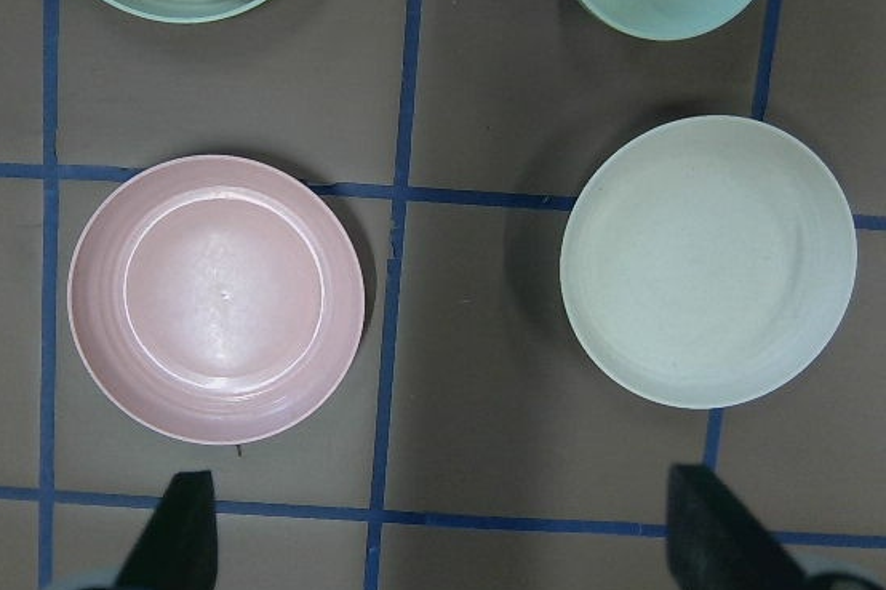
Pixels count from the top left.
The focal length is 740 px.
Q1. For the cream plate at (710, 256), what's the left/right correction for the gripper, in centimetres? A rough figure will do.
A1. Close to 22 cm to the right.

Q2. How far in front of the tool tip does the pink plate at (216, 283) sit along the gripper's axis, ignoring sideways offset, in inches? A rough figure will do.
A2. Roughly 14 in.

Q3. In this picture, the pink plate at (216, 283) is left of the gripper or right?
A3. That's left.

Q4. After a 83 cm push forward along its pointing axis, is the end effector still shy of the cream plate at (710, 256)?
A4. No.

